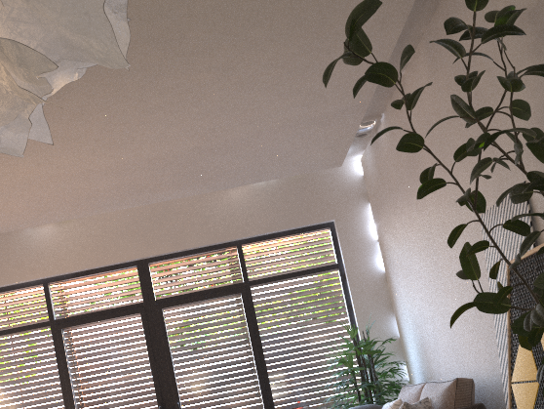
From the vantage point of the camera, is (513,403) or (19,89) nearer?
(19,89)

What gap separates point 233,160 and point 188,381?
2711mm

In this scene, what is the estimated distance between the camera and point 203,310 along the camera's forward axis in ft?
32.5

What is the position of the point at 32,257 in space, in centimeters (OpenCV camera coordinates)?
(-275, 60, 980)

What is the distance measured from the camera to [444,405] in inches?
256

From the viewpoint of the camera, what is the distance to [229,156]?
8533mm

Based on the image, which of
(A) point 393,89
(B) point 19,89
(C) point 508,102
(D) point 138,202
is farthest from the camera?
(D) point 138,202

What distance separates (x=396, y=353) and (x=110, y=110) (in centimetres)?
469

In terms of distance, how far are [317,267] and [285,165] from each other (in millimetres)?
1411

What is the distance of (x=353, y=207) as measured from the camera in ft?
33.1

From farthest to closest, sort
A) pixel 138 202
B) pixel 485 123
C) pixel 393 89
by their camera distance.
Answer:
pixel 138 202
pixel 393 89
pixel 485 123

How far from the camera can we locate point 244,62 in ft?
20.9

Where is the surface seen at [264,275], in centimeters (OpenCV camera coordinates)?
(-9, 83, 1004)

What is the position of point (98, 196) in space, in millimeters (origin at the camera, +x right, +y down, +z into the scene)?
(-1785, -79, 8909)

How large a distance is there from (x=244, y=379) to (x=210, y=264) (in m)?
1.40

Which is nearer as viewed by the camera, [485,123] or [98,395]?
[485,123]

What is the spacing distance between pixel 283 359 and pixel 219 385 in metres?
0.79

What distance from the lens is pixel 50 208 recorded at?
8.94 meters

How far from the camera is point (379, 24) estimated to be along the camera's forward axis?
624 centimetres

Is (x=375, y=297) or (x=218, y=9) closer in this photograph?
(x=218, y=9)

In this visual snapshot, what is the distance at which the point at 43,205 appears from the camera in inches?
346

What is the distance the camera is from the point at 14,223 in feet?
30.2

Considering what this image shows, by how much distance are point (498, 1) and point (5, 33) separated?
4191 millimetres
